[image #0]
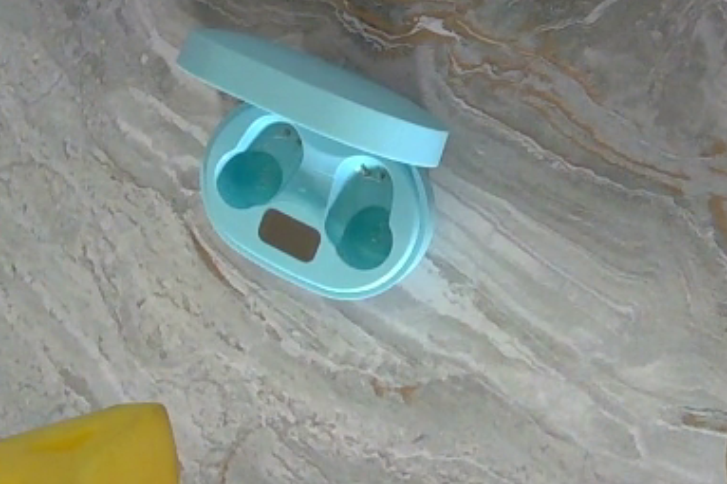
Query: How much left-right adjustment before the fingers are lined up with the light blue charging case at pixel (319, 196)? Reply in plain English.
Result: Around 0.030m to the left.
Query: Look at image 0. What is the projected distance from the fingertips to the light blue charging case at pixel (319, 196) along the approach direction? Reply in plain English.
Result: The light blue charging case at pixel (319, 196): 0.083m.
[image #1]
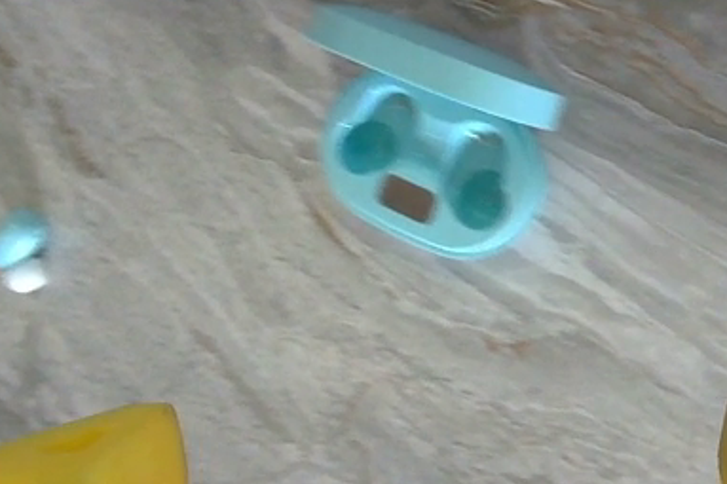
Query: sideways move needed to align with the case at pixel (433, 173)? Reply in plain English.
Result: Roughly 0.003m to the left.
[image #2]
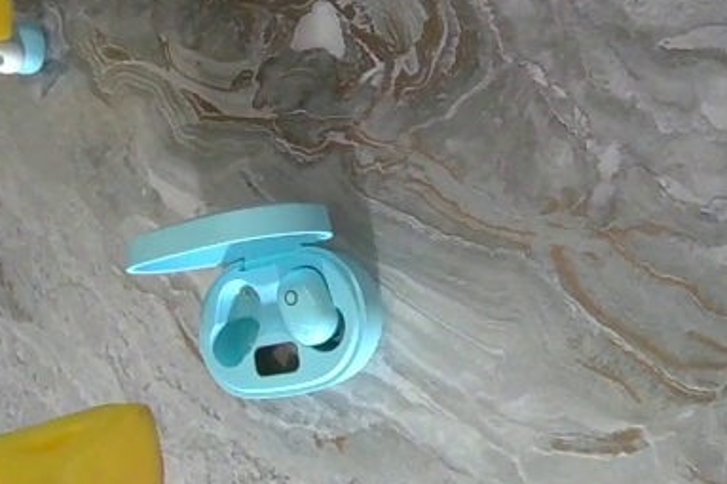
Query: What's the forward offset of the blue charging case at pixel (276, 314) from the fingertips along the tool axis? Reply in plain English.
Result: Still 0.103m.
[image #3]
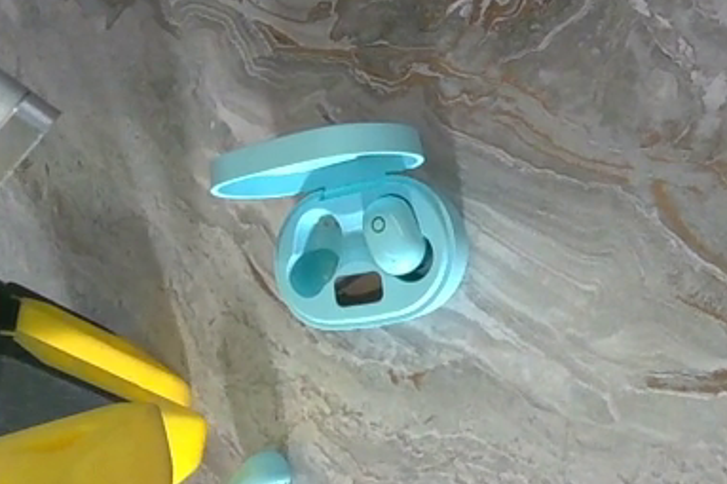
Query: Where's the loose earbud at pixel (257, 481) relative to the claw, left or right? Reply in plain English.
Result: It's left for the loose earbud at pixel (257, 481).
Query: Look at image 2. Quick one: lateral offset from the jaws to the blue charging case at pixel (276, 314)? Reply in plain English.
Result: For the blue charging case at pixel (276, 314): 0.049m to the left.
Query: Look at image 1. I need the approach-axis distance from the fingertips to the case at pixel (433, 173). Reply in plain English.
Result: Around 0.093m to go.
